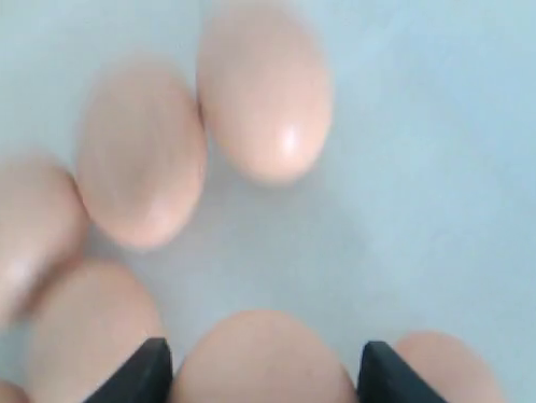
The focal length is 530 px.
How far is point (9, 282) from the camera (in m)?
0.165
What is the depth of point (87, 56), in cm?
21.8
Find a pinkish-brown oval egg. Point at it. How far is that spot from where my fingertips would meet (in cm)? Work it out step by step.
Where the fingertips would meet: at (268, 378), depth ≈ 12.0 cm
Pinkish-brown oval egg: at (141, 158), depth ≈ 16.2 cm
Forward = object depth - fingertip depth = 16.2 - 12.0 = 4.2 cm
Right of the fingertips ≈ -3.9 cm
Down from the fingertips ≈ -5.6 cm
Total distance = sqrt(forward^2 + right^2 + down^2) = sqrt(4.2^2 + (-3.9)^2 + (-5.6)^2) = 8.0 cm
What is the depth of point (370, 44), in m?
0.209
